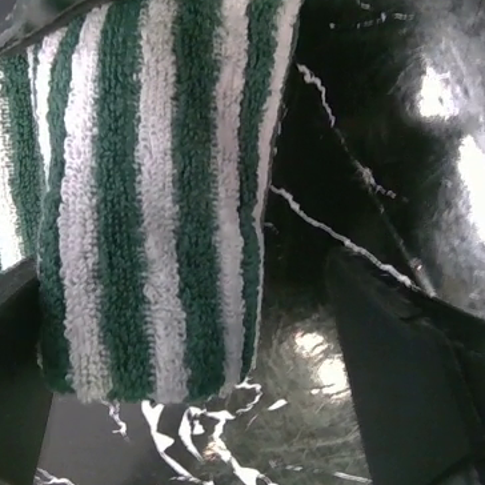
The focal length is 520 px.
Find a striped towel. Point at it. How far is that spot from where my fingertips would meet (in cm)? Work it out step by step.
Where the fingertips would meet: at (203, 263), depth ≈ 14.9 cm
Striped towel: at (159, 100), depth ≈ 10.6 cm
Forward = object depth - fingertip depth = 10.6 - 14.9 = -4.3 cm
Right of the fingertips ≈ -0.8 cm
Down from the fingertips ≈ -3.9 cm
Straight-line distance = √(forward² + right² + down²) = √((-4.3)² + (-0.8)² + (-3.9)²) = 5.9 cm
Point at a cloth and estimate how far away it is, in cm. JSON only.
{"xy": [105, 151], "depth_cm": 10.8}
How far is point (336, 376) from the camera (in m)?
0.160
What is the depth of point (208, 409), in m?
0.175
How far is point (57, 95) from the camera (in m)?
0.113
